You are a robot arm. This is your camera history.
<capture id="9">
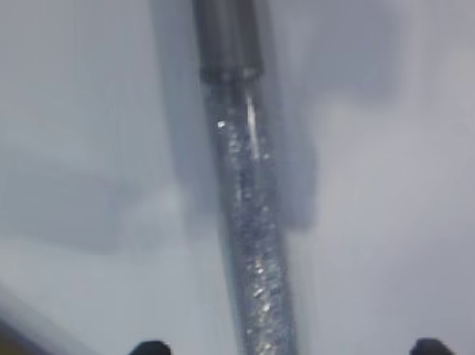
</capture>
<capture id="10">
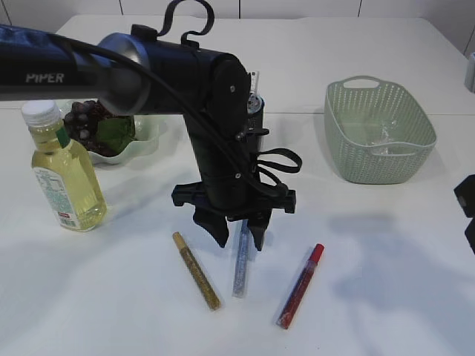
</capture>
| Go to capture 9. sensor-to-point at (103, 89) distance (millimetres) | 149 |
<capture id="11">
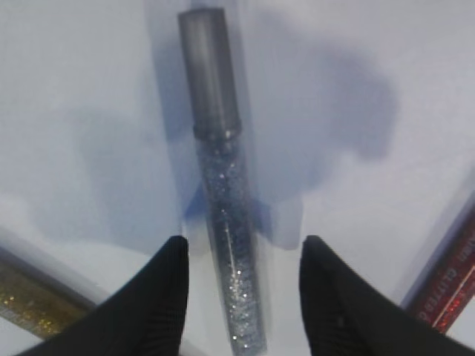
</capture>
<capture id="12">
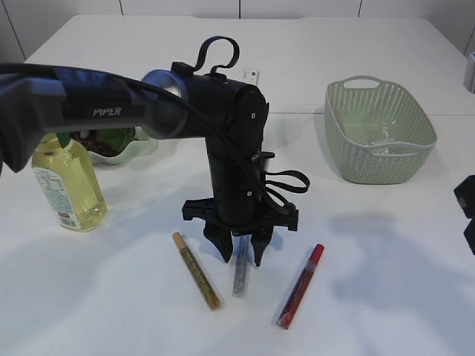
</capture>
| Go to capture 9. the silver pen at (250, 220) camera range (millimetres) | 155 |
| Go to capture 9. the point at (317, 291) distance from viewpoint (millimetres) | 170 |
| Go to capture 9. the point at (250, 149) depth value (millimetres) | 151 |
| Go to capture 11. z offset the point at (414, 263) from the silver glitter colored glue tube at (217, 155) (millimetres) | 37 |
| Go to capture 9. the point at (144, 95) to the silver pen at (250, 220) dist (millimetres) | 37 |
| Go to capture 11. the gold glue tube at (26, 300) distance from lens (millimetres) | 117 |
